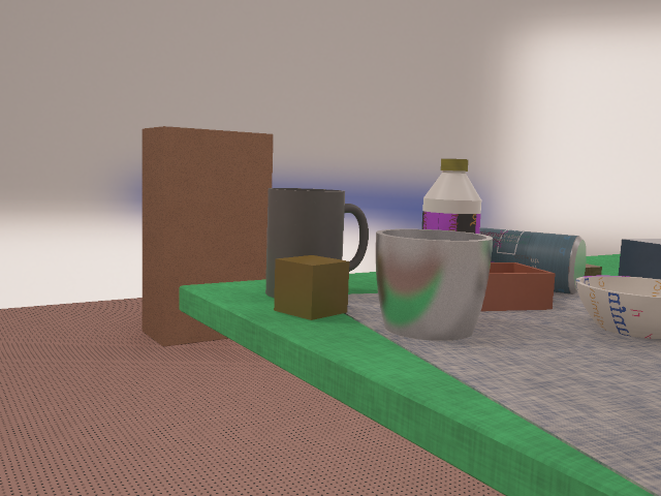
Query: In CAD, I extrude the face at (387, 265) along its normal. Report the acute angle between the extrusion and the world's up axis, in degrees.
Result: About 86 deg
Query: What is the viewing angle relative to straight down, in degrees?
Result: About 83 deg
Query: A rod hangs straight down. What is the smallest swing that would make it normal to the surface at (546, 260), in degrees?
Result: About 81 deg
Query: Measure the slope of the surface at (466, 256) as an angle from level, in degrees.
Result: About 88 deg
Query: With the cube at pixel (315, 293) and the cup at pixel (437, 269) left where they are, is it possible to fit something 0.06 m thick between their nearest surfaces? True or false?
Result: False
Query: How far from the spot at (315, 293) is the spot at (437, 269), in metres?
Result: About 0.12 m
